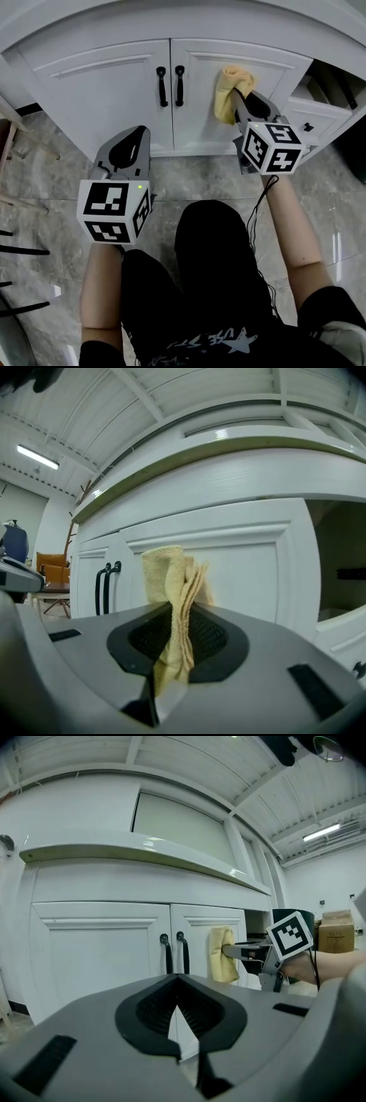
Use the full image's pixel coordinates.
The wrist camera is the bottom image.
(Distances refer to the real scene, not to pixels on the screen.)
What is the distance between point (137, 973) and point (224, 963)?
0.22 m

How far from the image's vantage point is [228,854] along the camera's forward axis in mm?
1523

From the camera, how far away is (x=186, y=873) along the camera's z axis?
26.6cm

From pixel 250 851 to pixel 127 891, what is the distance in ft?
9.63

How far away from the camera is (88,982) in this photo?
0.444 ft

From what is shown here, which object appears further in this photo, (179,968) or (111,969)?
(179,968)

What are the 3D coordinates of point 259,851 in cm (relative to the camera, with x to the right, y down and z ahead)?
(188.5, -161.5, 209.8)

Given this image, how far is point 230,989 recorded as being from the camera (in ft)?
0.24

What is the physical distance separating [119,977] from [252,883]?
55.6 centimetres

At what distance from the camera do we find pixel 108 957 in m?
0.16

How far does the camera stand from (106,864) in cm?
17.2

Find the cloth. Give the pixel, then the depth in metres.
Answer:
[221, 955], 0.276 metres

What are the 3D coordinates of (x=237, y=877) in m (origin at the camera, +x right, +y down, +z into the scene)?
(0.197, -0.149, 0.354)

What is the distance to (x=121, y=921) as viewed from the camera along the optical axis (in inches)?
7.09

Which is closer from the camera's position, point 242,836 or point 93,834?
point 93,834

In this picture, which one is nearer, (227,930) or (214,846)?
(227,930)

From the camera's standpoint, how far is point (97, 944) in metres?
0.16

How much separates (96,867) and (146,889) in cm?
11.3
